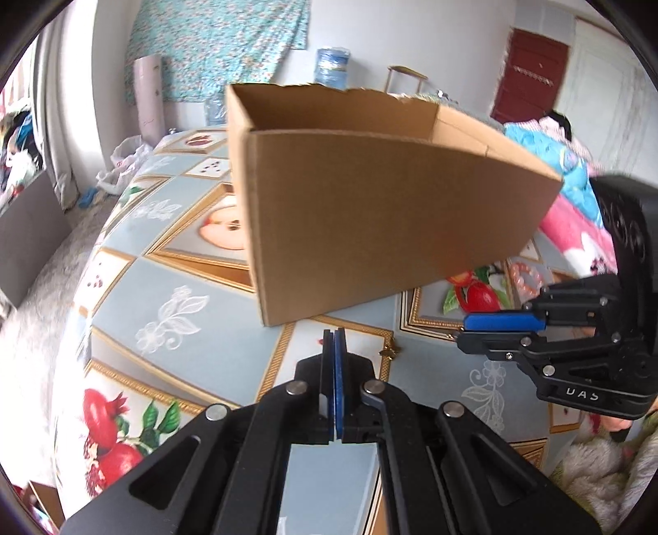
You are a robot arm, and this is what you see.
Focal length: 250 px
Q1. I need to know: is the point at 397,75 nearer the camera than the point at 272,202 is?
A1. No

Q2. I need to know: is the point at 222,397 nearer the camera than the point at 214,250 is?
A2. Yes

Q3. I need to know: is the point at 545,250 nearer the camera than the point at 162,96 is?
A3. Yes

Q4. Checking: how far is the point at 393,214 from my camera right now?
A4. About 4.2 inches

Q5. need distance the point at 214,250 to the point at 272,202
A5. About 4.8 inches

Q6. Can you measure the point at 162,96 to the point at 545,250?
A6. About 84.4 inches

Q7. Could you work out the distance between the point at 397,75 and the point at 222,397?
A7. About 96.3 inches

